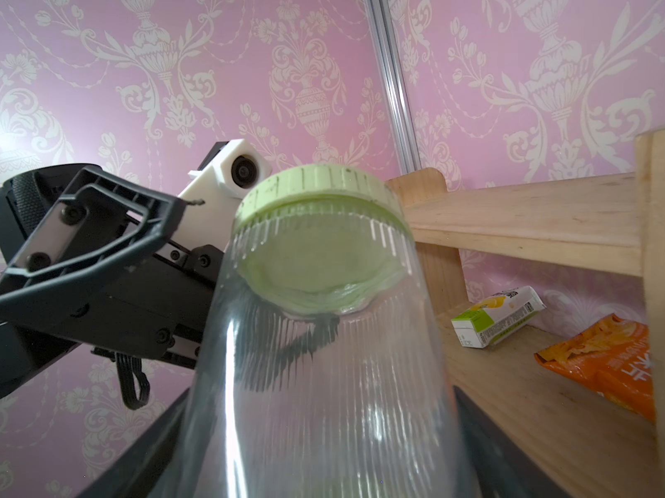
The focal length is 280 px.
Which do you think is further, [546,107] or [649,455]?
[546,107]

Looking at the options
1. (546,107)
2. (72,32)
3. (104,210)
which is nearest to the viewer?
(104,210)

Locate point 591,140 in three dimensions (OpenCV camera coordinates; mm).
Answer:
(338, -133, 382)

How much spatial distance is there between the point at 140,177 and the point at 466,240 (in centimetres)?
57.5

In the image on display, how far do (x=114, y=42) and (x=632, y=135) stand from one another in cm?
80.5

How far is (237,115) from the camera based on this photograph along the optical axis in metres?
0.572

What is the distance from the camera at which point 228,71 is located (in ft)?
1.833

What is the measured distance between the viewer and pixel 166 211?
9.0 centimetres

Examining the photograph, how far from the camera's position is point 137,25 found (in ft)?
1.642

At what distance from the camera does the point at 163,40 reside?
0.516 metres

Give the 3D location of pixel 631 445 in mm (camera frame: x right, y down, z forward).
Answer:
(269, 167, 270)

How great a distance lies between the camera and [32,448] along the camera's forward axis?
0.496 metres

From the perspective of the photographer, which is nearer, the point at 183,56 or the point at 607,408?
the point at 607,408

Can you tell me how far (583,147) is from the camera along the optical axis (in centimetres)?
39.2

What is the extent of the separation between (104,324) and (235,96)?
562 millimetres

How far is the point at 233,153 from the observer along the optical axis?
186 mm

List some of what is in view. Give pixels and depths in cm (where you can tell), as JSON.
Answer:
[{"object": "pale-green lid", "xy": [316, 190]}, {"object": "small carton", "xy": [493, 316], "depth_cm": 43.7}, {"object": "clear ribbed jar", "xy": [321, 388]}, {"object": "orange snack bag", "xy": [605, 366], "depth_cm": 30.2}]

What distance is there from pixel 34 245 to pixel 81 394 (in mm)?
612
